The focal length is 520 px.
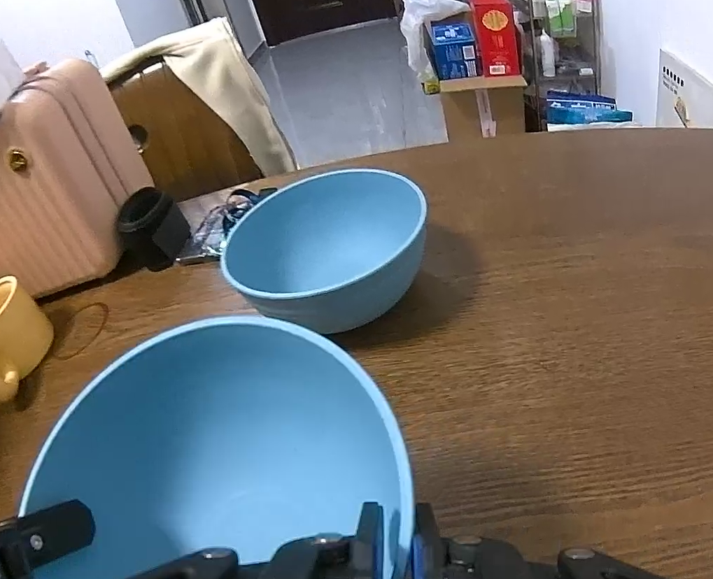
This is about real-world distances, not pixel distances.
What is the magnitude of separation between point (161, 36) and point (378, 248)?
2.93 m

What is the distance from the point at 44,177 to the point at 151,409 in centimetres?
38.4

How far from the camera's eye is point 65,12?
2111 millimetres

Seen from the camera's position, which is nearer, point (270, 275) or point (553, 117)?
point (270, 275)

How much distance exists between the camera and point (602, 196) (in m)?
0.44

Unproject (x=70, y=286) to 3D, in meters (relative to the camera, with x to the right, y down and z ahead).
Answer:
(-0.334, -0.018, 0.545)

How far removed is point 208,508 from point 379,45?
3.98 m

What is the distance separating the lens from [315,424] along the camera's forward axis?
17.8cm

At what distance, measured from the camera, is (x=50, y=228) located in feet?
1.59

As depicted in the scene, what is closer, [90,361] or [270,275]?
[270,275]

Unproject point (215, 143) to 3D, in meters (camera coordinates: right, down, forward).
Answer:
(-0.202, -0.216, 0.713)

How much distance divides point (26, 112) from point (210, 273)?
255 mm

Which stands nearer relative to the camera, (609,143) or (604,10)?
(609,143)

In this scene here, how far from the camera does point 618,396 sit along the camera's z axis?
0.946ft

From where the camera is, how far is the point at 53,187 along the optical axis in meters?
0.45

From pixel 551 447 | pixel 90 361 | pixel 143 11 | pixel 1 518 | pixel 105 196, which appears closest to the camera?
pixel 551 447

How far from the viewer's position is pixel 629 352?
31.0 cm

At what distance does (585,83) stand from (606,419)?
1932 millimetres

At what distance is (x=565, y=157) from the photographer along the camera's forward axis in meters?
0.50

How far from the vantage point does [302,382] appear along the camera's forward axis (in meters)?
0.18

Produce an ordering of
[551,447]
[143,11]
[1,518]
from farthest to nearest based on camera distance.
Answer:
[143,11] → [1,518] → [551,447]

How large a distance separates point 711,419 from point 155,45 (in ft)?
2.55

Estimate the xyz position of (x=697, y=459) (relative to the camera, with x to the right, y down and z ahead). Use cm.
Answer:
(19.8, 9.0, 24.3)
